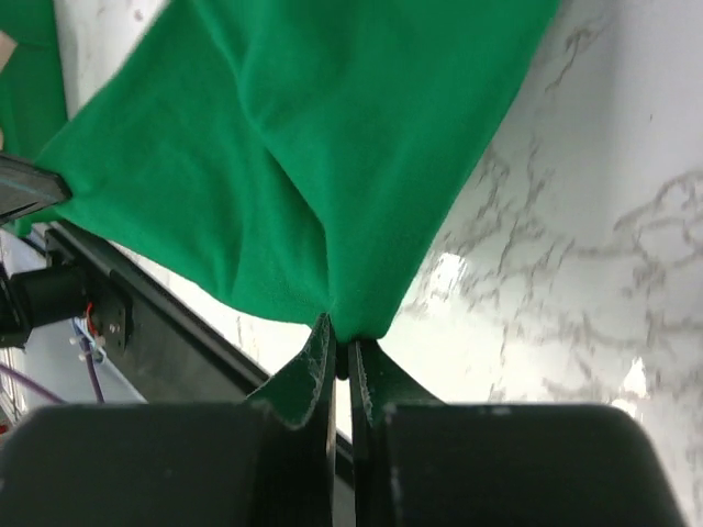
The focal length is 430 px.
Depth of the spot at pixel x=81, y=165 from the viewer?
22.5 centimetres
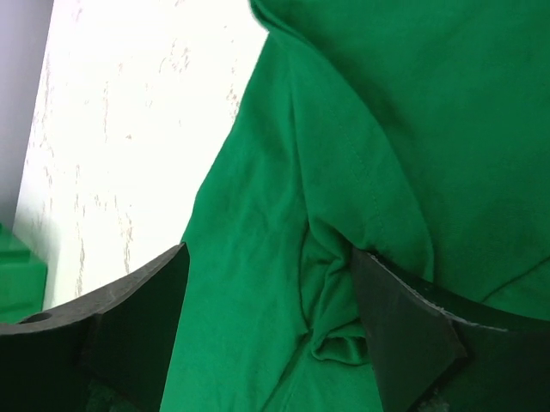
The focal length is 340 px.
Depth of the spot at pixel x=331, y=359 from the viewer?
15.1 centimetres
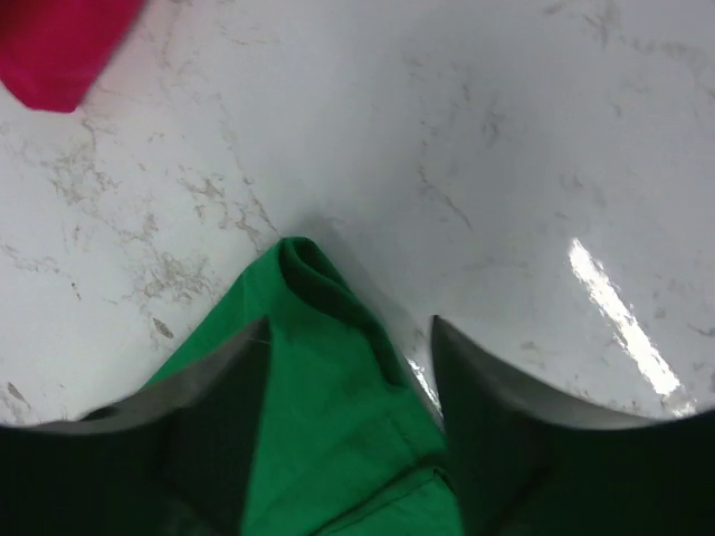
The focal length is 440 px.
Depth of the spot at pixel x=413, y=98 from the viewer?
14.7 centimetres
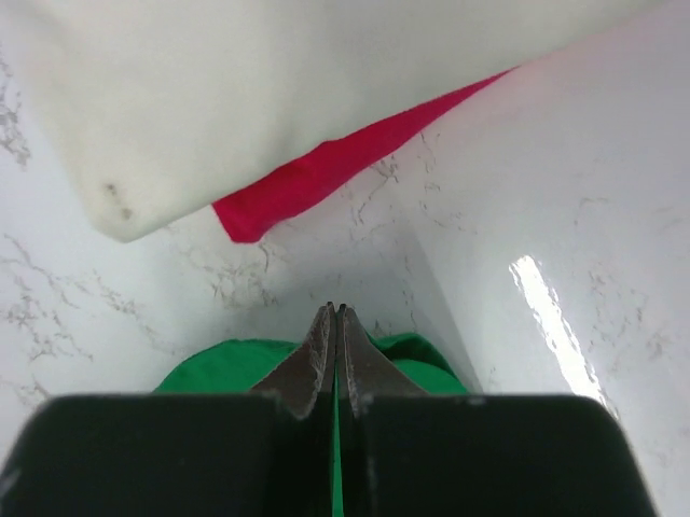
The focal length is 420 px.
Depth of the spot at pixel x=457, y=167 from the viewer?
17.8 centimetres
